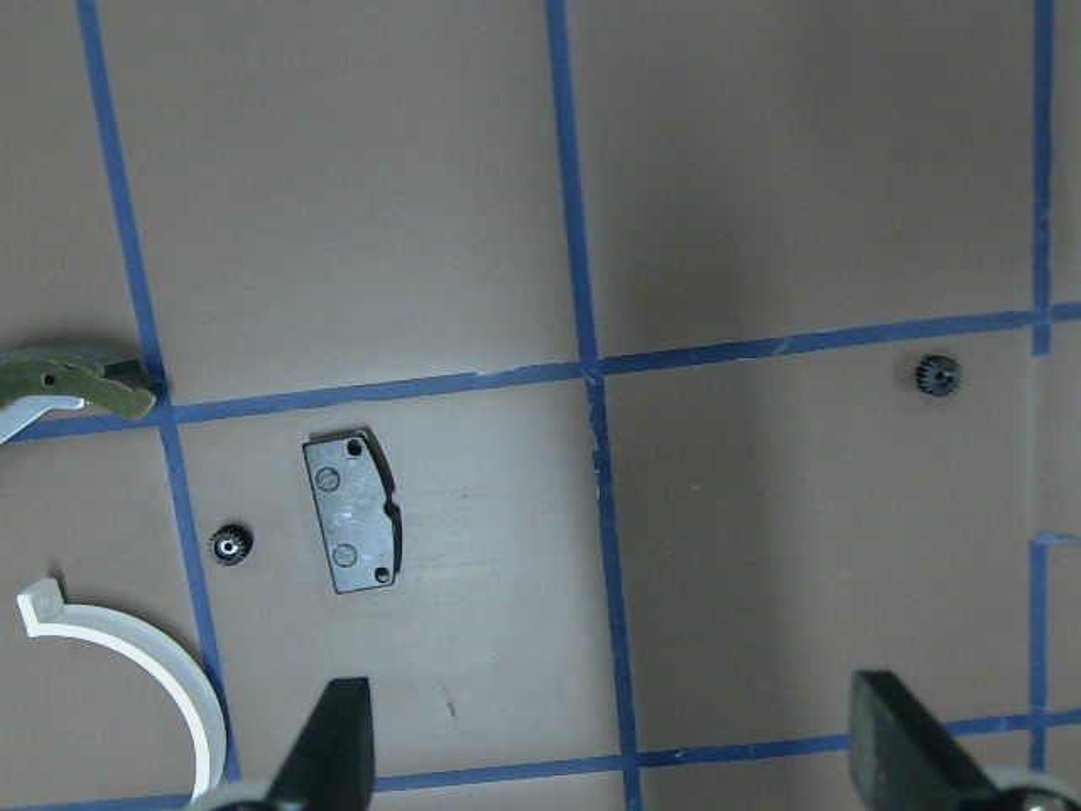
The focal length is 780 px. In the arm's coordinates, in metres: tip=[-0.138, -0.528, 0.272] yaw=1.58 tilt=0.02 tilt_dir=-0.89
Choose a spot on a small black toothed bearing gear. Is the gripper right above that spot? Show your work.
Small black toothed bearing gear: pixel (230, 544)
Going straight down, the gripper lands at: (578, 448)
Error right in the image ≈ -0.199 m
Error up in the image ≈ -0.052 m
Image right, in the arm's axes = (cos(yaw), sin(yaw)) = (cos(1.58), sin(1.58)) = (-0.009, 1.000)
Image up, in the arm's axes = (-sin(yaw), cos(yaw)) = (-1.000, -0.009)
Move = error right * image right + error up * image up = -0.199 * (-0.009, 1.000) + (-0.052) * (-1.000, -0.009) = (0.054, -0.199) m
New position = tip + move = (-0.138, -0.528) + (0.054, -0.199) = (-0.084, -0.727) m
Length of the move = sqrt(0.054^2 + (-0.199)^2) = 0.206 m
Lined up (within 0.02 m)? 0.206 >= 0.02, so no
